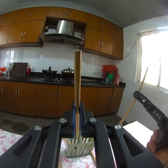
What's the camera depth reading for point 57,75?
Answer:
1.67 m
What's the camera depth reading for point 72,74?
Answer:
1.60 m
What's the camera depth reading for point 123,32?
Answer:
1.82 m
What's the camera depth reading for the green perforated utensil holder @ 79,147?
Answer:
0.26 m
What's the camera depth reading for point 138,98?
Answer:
0.16 m
